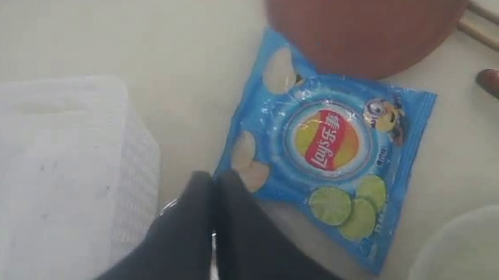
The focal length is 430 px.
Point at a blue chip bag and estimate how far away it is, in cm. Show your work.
Position in the image: (325, 143)
Edges: (234, 116), (407, 184)
Span in the image = sqrt((407 - 234)^2 + (184 - 116)^2) = 186 px
True span ≈ 12.5 cm
Depth = focal length * true span / span in the image = 430 * 12.5 / 186 = 28.9 cm
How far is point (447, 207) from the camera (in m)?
0.279
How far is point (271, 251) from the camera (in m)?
0.076
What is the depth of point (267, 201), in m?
0.304
